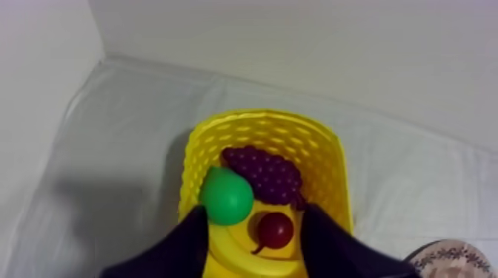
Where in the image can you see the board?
No board in this image.
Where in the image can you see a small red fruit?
(276, 228)
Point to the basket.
(327, 159)
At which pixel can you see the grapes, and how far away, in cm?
(267, 174), 39 cm
